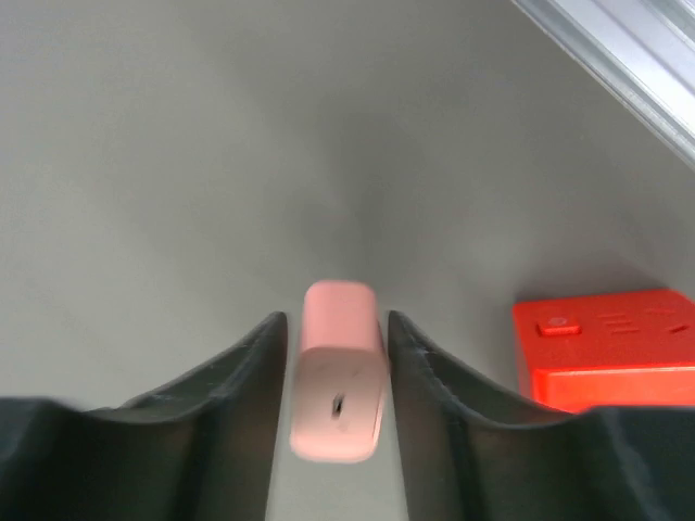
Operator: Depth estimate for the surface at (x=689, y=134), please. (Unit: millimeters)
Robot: 146 mm
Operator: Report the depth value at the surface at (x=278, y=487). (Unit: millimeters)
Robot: 233 mm
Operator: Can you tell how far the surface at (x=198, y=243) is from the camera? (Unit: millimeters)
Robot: 208 mm
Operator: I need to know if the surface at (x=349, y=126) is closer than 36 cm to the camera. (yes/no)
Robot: Yes
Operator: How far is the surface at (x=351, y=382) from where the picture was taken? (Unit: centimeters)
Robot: 12.1 cm
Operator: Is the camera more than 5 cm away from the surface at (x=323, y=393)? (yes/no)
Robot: Yes
